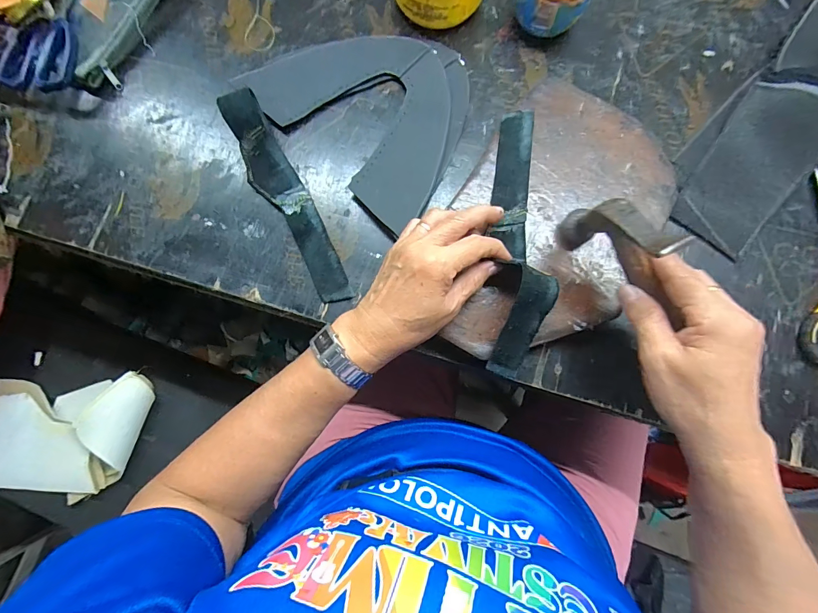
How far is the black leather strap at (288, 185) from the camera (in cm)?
34.0
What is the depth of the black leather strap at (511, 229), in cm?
32.8
